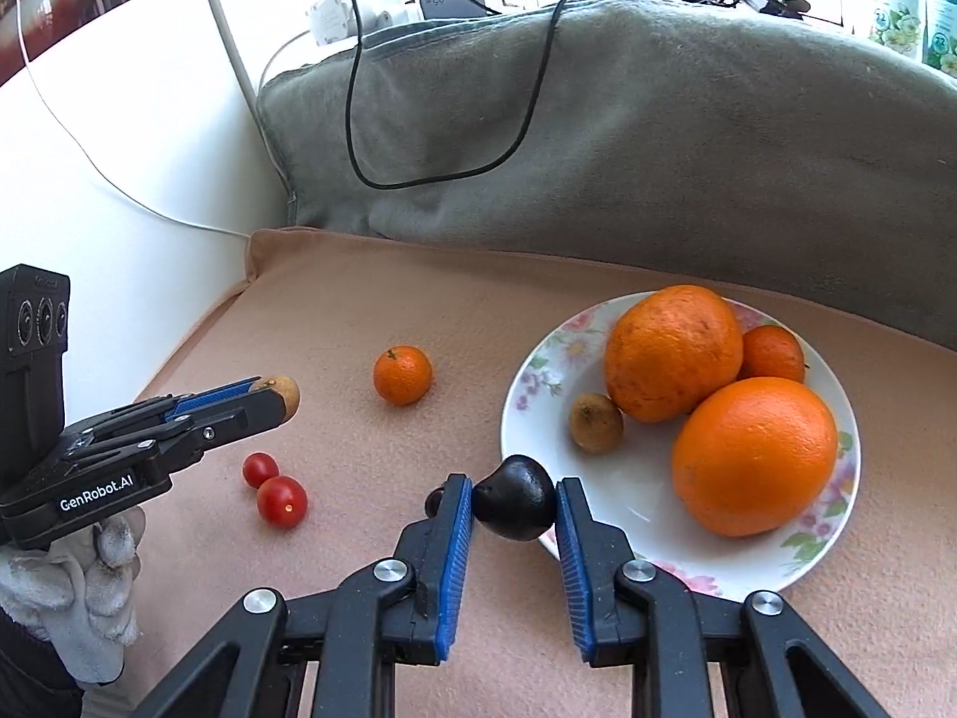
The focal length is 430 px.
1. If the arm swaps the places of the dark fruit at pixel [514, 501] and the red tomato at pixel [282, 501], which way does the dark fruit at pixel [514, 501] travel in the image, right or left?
left
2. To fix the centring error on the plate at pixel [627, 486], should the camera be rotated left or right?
right
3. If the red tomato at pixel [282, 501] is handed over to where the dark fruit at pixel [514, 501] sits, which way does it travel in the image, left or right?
right
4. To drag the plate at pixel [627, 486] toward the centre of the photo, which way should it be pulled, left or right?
left
